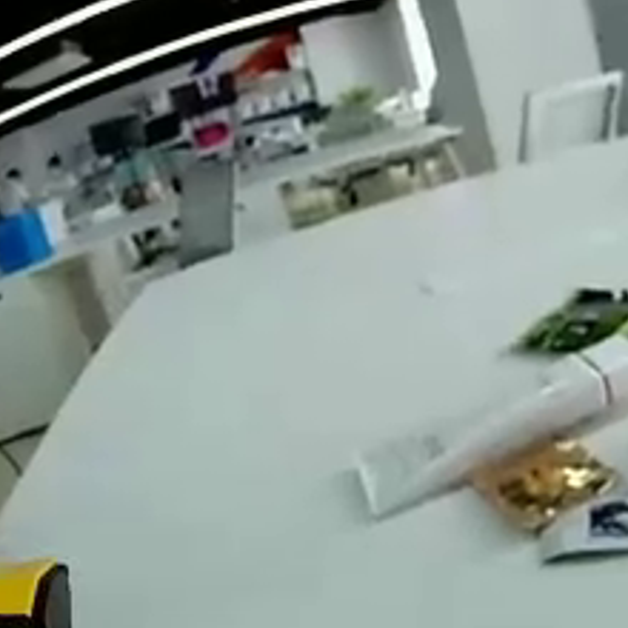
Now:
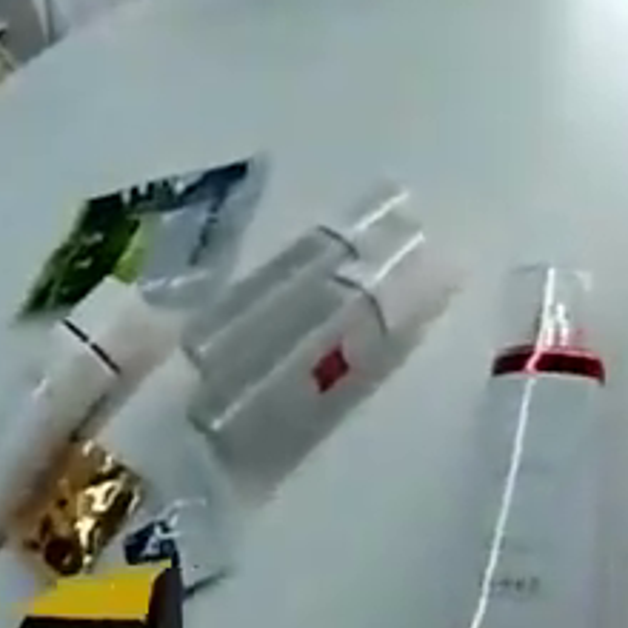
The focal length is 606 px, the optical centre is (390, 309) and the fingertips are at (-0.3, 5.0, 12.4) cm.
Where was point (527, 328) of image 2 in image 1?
out of view
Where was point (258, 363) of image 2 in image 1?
out of view
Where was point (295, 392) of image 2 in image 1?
out of view
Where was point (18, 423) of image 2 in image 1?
[522, 405]
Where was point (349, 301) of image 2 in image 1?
out of view
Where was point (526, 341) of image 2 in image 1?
out of view
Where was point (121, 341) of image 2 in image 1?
[617, 382]
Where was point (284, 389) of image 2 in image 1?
out of view
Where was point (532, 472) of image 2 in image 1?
out of view
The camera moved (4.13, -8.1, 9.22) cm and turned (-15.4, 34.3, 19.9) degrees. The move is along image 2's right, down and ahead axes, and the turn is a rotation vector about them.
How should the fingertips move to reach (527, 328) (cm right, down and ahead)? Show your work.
In image 1: out of view, so can't triangulate
Estimated depth ≈ 19.6 cm
Right of the camera = (x − centre x) × depth ÷ focal length = (527 − 390) × 19.6 ÷ 606 = 4.4 cm
Down from the camera = (y − centre y) × depth ÷ focal length = (328 − 309) × 19.6 ÷ 606 = 0.6 cm
Offset = (right, down, depth) − fingertips = (4.4, 0.6, 19.6) − (-0.3, 5.0, 12.4) = (4.7, -4.4, 7.2) cm
Would closing now pinch that exact spot? no
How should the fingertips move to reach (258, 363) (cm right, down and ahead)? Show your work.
In image 1: out of view, so can't triangulate
Estimated depth ≈ 22.6 cm
Right of the camera = (x − centre x) × depth ÷ focal length = (258 − 390) × 22.6 ÷ 606 = -4.9 cm
Down from the camera = (y − centre y) × depth ÷ focal length = (363 − 309) × 22.6 ÷ 606 = 2.0 cm
Offset = (right, down, depth) − fingertips = (-4.9, 2.0, 22.6) − (-0.3, 5.0, 12.4) = (-4.6, -3.0, 10.2) cm
Would closing now pinch that exact spot? no
